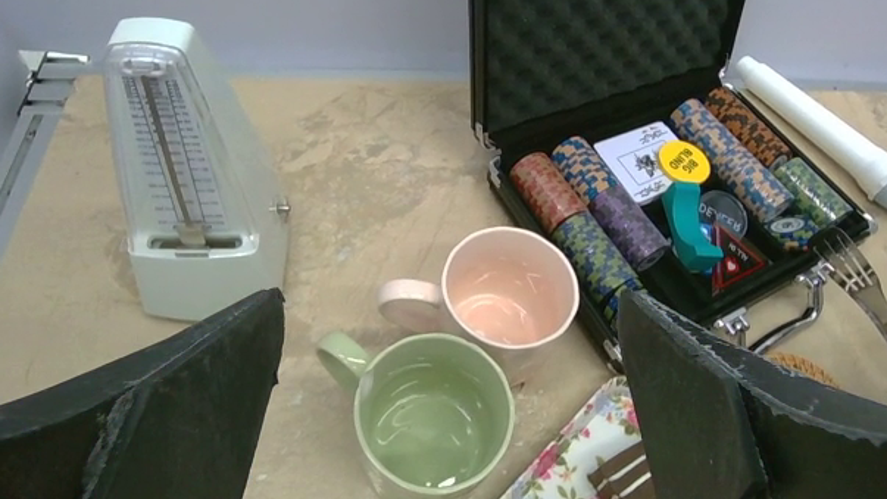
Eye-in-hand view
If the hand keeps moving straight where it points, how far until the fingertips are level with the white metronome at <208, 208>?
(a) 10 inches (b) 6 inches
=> b
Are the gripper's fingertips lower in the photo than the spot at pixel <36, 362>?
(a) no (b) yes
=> a
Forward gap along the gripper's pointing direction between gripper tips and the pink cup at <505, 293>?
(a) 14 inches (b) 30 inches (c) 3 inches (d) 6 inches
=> d
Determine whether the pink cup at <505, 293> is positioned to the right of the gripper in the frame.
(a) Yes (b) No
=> a
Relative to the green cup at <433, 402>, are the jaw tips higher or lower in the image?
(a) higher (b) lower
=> a
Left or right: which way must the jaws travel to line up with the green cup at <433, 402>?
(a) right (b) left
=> b
